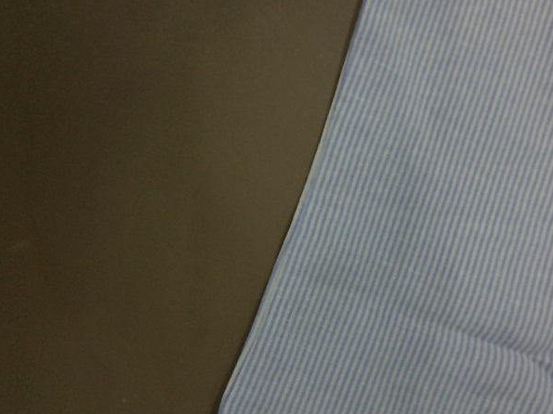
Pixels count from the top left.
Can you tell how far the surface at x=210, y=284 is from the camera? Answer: 161 millimeters.
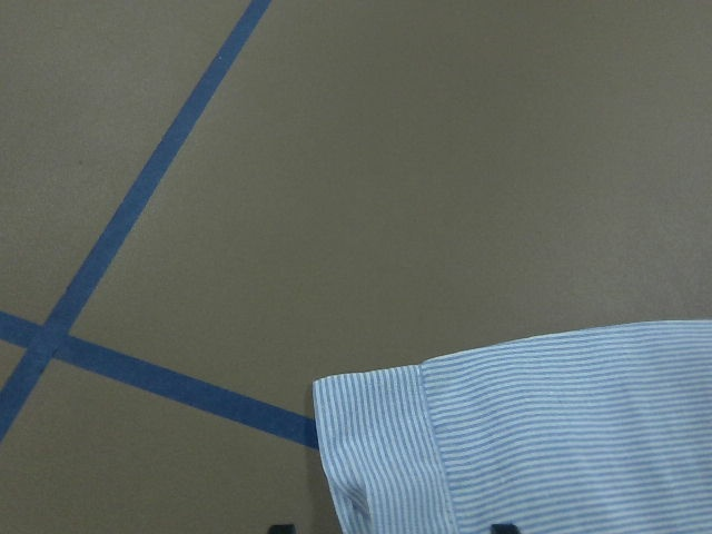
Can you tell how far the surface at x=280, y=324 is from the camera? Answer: 213 millimeters.
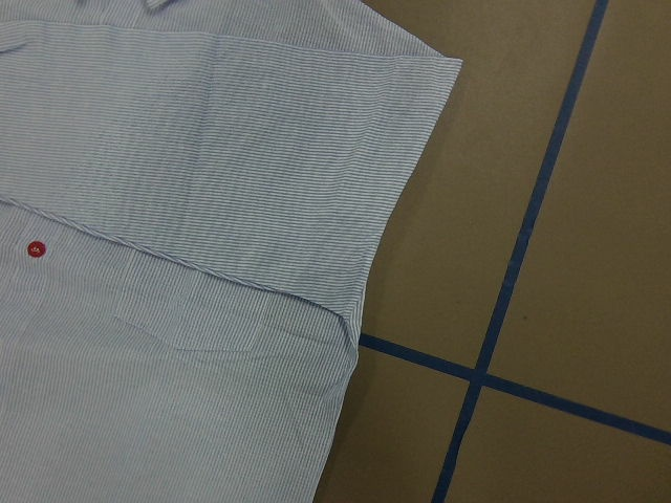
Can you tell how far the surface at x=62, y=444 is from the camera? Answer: 377 millimeters.
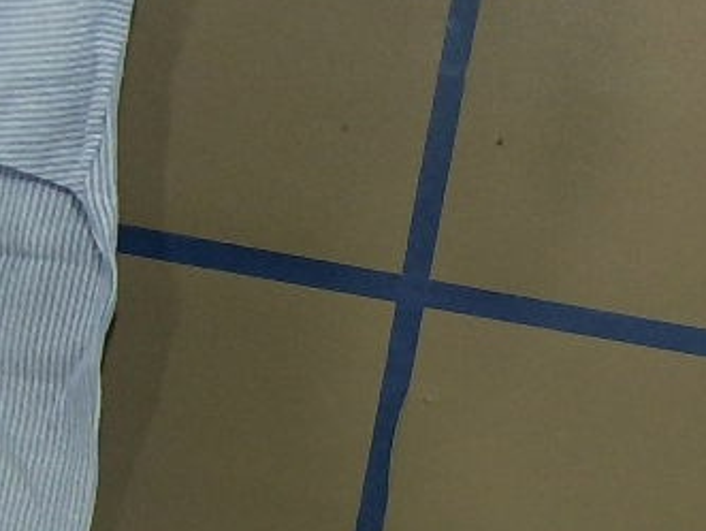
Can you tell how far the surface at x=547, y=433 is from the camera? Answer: 342 millimeters.
